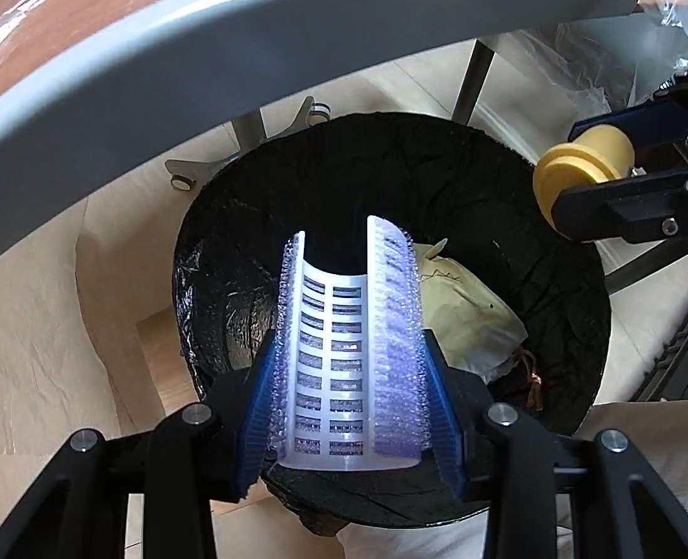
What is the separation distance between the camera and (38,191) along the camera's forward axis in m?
0.074

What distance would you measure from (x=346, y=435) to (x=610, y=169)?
0.107 m

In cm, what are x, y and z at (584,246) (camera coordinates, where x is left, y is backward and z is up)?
(-14.2, -19.7, 1.8)

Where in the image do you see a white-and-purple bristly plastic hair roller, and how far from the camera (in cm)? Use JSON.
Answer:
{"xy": [347, 343], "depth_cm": 10.0}

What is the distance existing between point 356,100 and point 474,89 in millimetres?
341

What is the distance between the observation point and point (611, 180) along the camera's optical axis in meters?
0.089

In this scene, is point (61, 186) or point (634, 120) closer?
point (61, 186)

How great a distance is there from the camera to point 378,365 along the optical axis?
0.291ft

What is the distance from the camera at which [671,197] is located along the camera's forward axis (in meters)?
0.072

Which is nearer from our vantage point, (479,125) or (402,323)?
(402,323)

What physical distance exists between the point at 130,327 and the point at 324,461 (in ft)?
2.880

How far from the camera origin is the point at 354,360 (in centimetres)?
9.7

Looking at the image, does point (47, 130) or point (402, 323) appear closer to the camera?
point (47, 130)

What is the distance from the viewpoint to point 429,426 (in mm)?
87

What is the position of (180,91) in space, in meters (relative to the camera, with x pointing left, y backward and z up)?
(0.038, -0.076, 0.043)

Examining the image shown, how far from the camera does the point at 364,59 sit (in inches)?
3.80

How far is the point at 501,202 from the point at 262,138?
21.76 inches

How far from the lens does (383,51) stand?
0.096 metres
